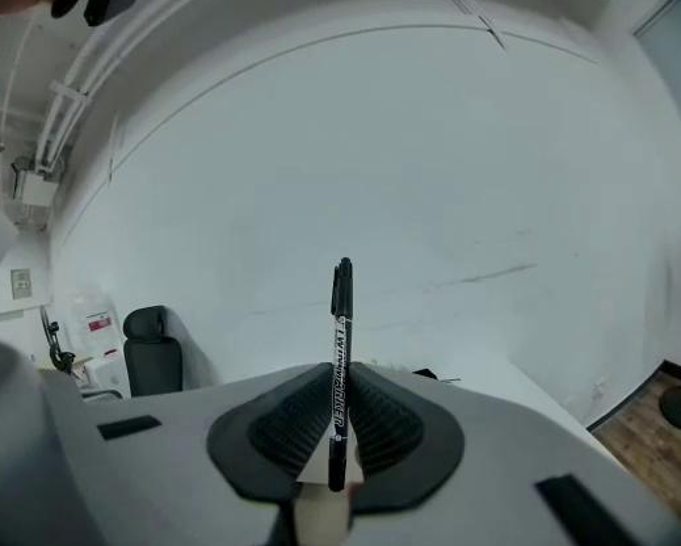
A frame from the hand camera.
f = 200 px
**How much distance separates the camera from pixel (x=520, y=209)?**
The camera is 51.0 centimeters from pixel (x=520, y=209).

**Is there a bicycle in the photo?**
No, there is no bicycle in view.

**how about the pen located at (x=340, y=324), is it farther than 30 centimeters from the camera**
nope

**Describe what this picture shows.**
A gripper with black jaws holds a black and white twin marker upright in front of a white wall, with a dark office chair at the left and some wooden flooring at the right.

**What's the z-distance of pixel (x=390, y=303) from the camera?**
That's 61.7 centimeters.

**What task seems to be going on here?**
The gripper seems to be picking up or moving something it holds upright between its jaws.

